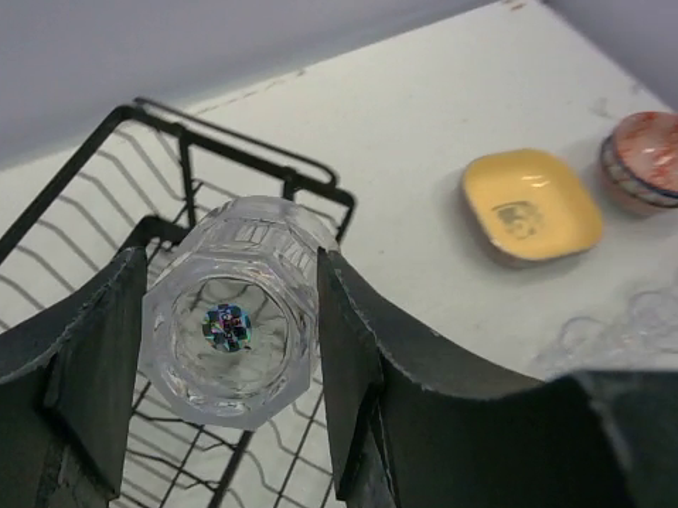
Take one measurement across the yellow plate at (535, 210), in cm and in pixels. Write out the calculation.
Physical span ≈ 13.7 cm
Edge pixels: (477, 217), (586, 191)
Span in pixels = √((586 − 477)² + (217 − 191)²) = 112 px
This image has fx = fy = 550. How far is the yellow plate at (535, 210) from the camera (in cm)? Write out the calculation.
Depth = focal length × physical span / span in pixels = 550 × 13.7 / 112 = 67.3 cm
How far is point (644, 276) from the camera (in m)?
0.63
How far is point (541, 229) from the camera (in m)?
0.65
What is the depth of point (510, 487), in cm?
4.4
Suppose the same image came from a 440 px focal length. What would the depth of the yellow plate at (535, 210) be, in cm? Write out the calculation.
Depth = focal length × physical span / span in pixels = 440 × 13.7 / 112 = 53.8 cm
